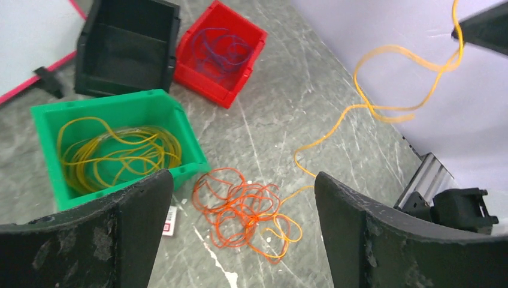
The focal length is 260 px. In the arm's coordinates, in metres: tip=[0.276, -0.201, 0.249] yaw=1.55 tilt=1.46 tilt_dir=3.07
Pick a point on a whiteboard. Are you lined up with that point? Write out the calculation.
Whiteboard: at (41, 23)
Going straight down, the gripper lands at: (170, 248)
Offset right in the picture ≈ -0.215 m
Offset up in the picture ≈ 0.236 m
Picture right, in the arm's axes = (cos(yaw), sin(yaw)) = (cos(1.55), sin(1.55)) = (0.021, 1.000)
Picture up, in the arm's axes = (-sin(yaw), cos(yaw)) = (-1.000, 0.021)
Move = offset right × picture right + offset up × picture up = -0.215 × (0.021, 1.000) + 0.236 × (-1.000, 0.021) = (-0.241, -0.210) m
New position = tip + move = (0.276, -0.201) + (-0.241, -0.210) = (0.035, -0.411) m
Distance to move = √((-0.241)² + (-0.210)²) = 0.320 m
Lined up (within 0.02 m)? 0.320 ≥ 0.02, so no
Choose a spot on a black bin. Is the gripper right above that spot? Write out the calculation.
Black bin: at (126, 59)
Going straight down, the gripper lands at: (170, 248)
Offset right in the picture ≈ -0.127 m
Offset up in the picture ≈ 0.287 m
Picture right, in the arm's axes = (cos(yaw), sin(yaw)) = (cos(1.55), sin(1.55)) = (0.021, 1.000)
Picture up, in the arm's axes = (-sin(yaw), cos(yaw)) = (-1.000, 0.021)
Move = offset right × picture right + offset up × picture up = -0.127 × (0.021, 1.000) + 0.287 × (-1.000, 0.021) = (-0.290, -0.121) m
New position = tip + move = (0.276, -0.201) + (-0.290, -0.121) = (-0.014, -0.322) m
Distance to move = √((-0.290)² + (-0.121)²) = 0.314 m
Lined up (within 0.02 m)? 0.314 ≥ 0.02, so no
